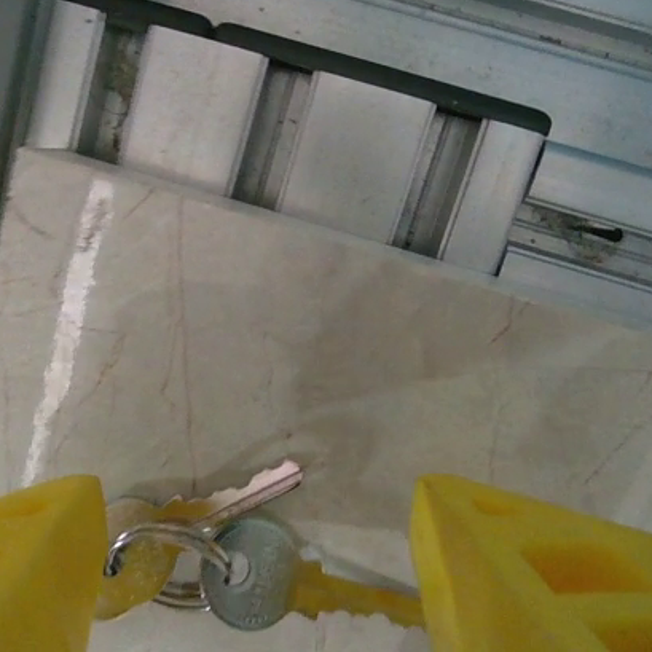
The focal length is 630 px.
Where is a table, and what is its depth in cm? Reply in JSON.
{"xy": [230, 316], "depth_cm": 9.9}
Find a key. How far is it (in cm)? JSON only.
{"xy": [249, 576], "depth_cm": 10.5}
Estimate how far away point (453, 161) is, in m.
0.11
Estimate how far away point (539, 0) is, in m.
0.12
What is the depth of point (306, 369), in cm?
9.9
